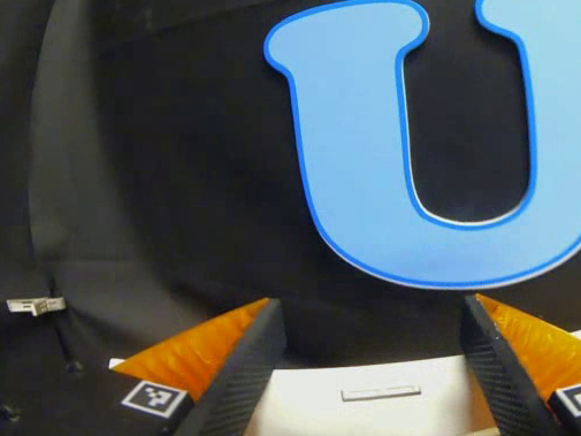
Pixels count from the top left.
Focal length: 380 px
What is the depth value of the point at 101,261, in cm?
55.8

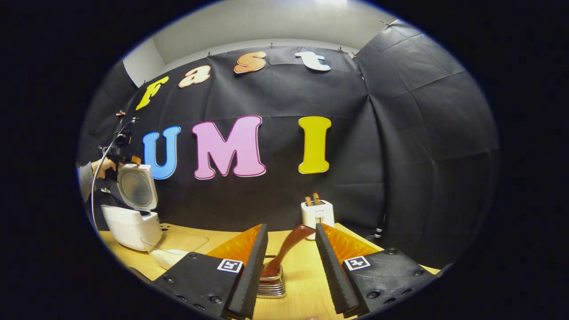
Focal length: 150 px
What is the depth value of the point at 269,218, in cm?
65.0

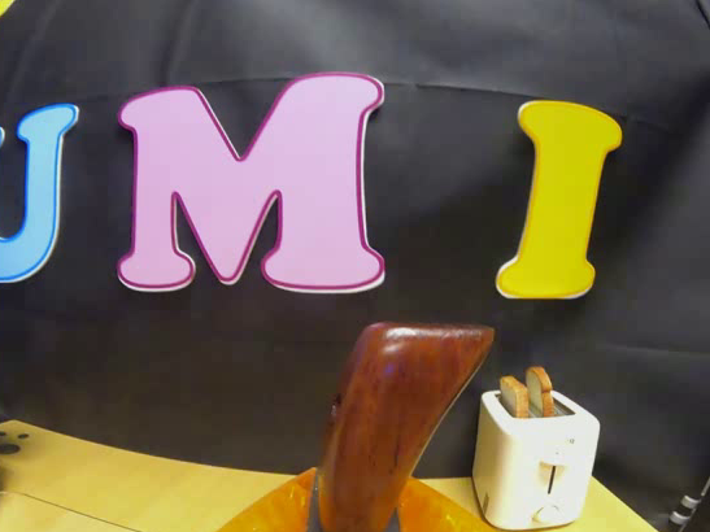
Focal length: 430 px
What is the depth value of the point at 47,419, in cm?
55.5

